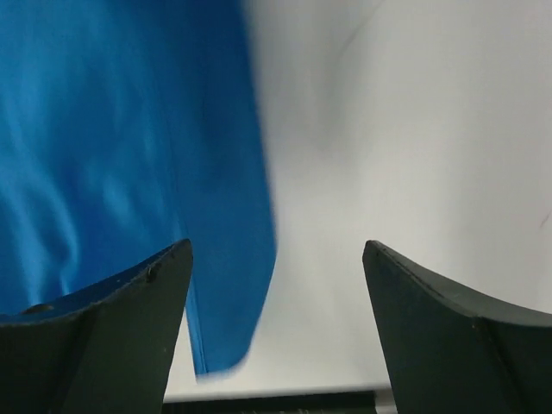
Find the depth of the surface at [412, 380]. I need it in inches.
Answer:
3.8 inches
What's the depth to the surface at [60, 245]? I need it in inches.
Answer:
10.4 inches
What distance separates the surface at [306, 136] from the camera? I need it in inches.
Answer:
7.8 inches
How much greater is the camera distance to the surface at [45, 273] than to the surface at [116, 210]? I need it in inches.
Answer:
1.7 inches
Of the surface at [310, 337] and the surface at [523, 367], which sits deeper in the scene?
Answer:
The surface at [310, 337]
